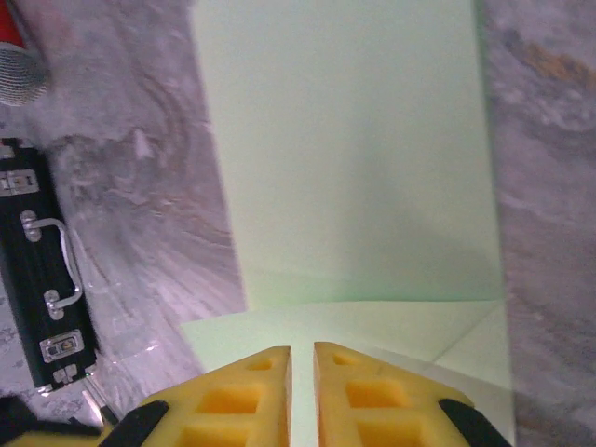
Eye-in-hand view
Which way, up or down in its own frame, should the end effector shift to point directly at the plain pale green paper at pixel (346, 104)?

up

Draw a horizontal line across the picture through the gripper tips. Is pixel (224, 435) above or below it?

below

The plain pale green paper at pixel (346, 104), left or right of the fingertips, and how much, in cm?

1.2 centimeters to the right

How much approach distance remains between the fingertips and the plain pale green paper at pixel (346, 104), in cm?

3.1 centimeters

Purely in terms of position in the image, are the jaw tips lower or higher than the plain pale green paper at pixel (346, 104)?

lower

